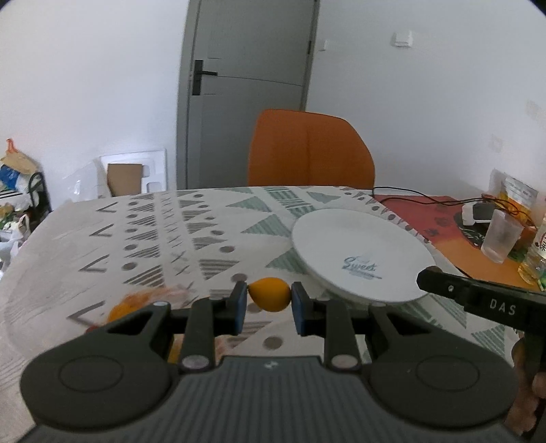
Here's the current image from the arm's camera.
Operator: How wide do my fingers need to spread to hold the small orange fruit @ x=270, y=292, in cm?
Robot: ~2.1cm
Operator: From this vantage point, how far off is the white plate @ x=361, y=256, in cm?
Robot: ~35.5cm
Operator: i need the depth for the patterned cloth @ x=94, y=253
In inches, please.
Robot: ~11.2in
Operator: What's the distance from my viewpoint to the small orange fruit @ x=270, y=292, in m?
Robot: ~0.134m
